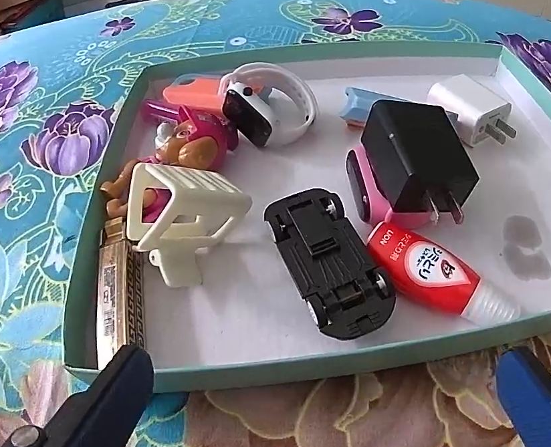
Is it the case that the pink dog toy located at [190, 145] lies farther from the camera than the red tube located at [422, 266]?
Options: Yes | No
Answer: Yes
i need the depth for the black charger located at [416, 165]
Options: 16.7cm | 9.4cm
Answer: 16.7cm
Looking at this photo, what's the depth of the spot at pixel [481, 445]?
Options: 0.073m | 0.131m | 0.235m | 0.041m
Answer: 0.131m
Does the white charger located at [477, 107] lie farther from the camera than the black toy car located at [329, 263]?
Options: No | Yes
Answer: Yes
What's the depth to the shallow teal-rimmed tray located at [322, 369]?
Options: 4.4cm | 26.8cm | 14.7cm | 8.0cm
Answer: 14.7cm
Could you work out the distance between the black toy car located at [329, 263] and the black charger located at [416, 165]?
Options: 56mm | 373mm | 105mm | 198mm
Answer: 56mm
